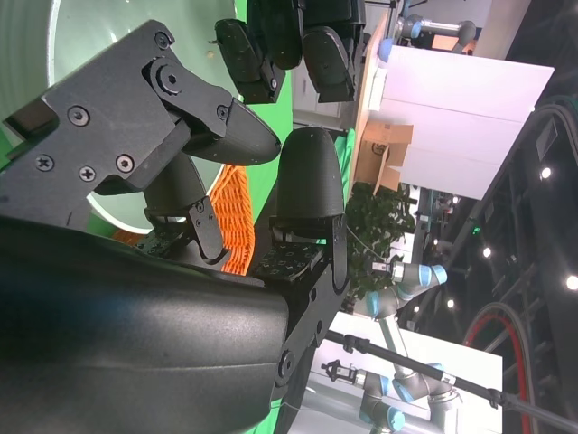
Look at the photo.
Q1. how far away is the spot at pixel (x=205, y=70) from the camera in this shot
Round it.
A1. 0.31 metres

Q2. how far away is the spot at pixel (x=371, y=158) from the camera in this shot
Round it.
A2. 2.40 metres

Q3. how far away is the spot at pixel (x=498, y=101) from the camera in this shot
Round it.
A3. 2.24 metres

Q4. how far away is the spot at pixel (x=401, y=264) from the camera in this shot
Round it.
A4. 1.28 metres

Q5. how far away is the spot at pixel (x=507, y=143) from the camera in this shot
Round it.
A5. 2.41 metres

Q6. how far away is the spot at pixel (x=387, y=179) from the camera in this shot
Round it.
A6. 2.55 metres

